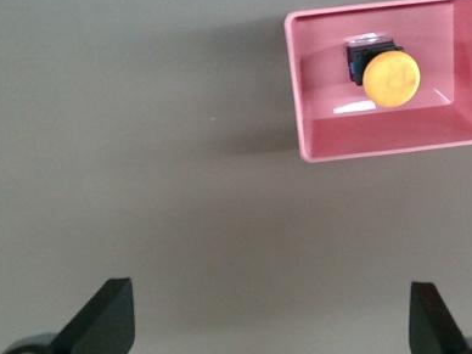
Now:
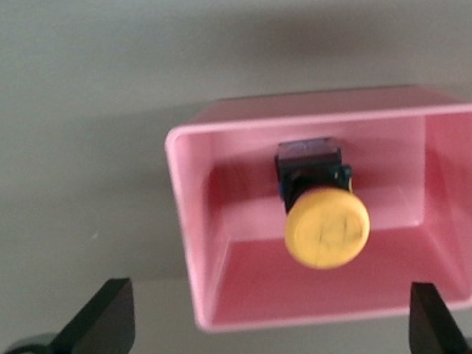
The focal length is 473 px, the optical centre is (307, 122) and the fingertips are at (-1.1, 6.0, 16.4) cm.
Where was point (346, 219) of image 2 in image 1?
[404, 70]
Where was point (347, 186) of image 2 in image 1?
[403, 51]
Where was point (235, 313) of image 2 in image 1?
[326, 150]
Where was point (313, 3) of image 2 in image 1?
out of view
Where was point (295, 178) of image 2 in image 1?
[364, 54]
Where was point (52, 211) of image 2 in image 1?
[183, 101]
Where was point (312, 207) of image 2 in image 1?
[382, 61]
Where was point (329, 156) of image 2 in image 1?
[385, 43]
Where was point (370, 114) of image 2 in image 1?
out of view
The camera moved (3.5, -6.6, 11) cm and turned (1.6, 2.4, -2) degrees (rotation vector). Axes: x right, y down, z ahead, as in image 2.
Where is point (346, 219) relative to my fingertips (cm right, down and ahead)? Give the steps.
Match in image 1: (404, 70)
Lens distortion: small
Corrected for the turn = (404, 70) rotated by (-1.6, -2.4, 2) degrees = (385, 87)
Disparity in y = 87 - 219 = -132 px
Pixels from centre = 87 - 122 = -35 px
Depth = (focal length * move down - pixels from centre * move ahead) / disparity = (473 * (-6.6) - (-35) * 11) / (-132) = (-3121.8 - (-385)) / (-132) = -2736.8 / (-132) = 20.7 cm
Right of the camera = (x - centre x) * depth / focal length = (346 - 307) * 20.7 / 473 = 1.7 cm
Down from the camera = (y - centre y) * depth / focal length = (219 - 122) * 20.7 / 473 = 4.2 cm
From the fingertips = (right, down, depth) - fingertips = (1.7, 4.2, 20.7) - (-1.1, 6.0, 16.4) = (2.8, -1.8, 4.3) cm
Is that point where the fingertips would close? no
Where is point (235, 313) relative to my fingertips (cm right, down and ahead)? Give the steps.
Match in image 1: (326, 150)
Lens distortion: small
Corrected for the turn = (326, 150) rotated by (-1.6, -2.4, 2) degrees = (305, 164)
Disparity in y = 164 - 313 = -149 px
Pixels from centre = 164 - 122 = 42 px
Depth = (focal length * move down - pixels from centre * move ahead) / disparity = (473 * (-6.6) - 42 * 11) / (-149) = (-3121.8 - 462) / (-149) = -3583.8 / (-149) = 24.1 cm
Right of the camera = (x - centre x) * depth / focal length = (235 - 307) * 24.1 / 473 = -3.7 cm
Down from the camera = (y - centre y) * depth / focal length = (313 - 122) * 24.1 / 473 = 9.7 cm
From the fingertips = (right, down, depth) - fingertips = (-3.7, 9.7, 24.1) - (-1.1, 6.0, 16.4) = (-2.6, 3.7, 7.7) cm
Is that point where the fingertips would close? no
